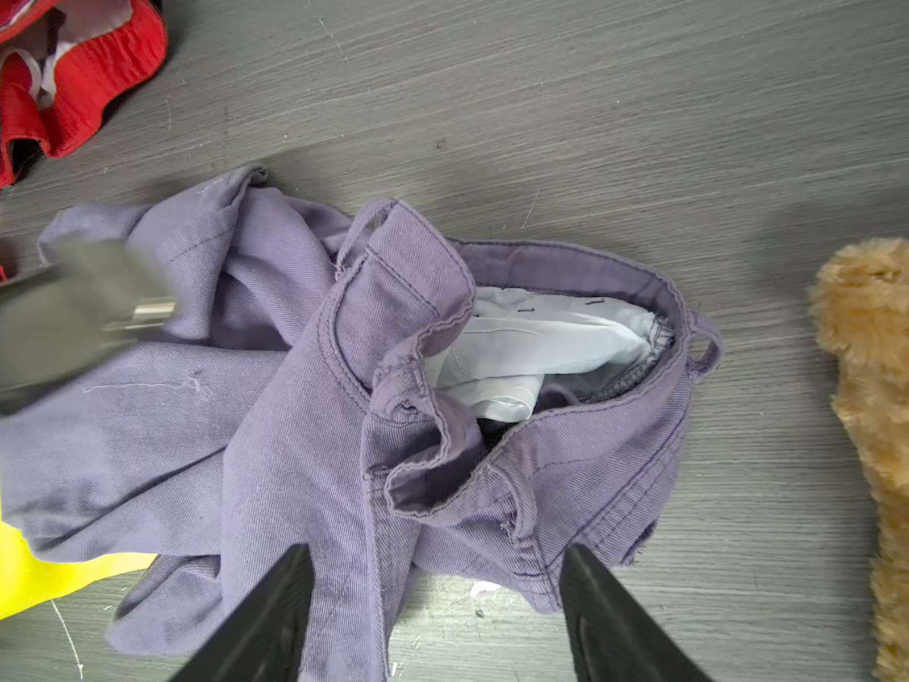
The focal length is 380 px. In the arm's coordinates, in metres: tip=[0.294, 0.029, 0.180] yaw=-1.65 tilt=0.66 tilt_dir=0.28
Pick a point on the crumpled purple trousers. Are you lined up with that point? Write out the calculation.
Crumpled purple trousers: pixel (391, 383)
Going straight down, the gripper lands at: (489, 499)
Offset right in the image ≈ -0.037 m
Offset up in the image ≈ 0.044 m
Image right, in the arm's axes = (cos(yaw), sin(yaw)) = (cos(-1.65), sin(-1.65)) = (-0.079, -0.997)
Image up, in the arm's axes = (-sin(yaw), cos(yaw)) = (0.997, -0.079)
Move = offset right × image right + offset up × image up = -0.037 × (-0.079, -0.997) + 0.044 × (0.997, -0.079) = (0.047, 0.033) m
New position = tip + move = (0.294, 0.029) + (0.047, 0.033) = (0.341, 0.062) m
Distance to move = √(0.047² + 0.033²) = 0.057 m
Lined up (within 0.02 m)? 0.057 ≥ 0.02, so no
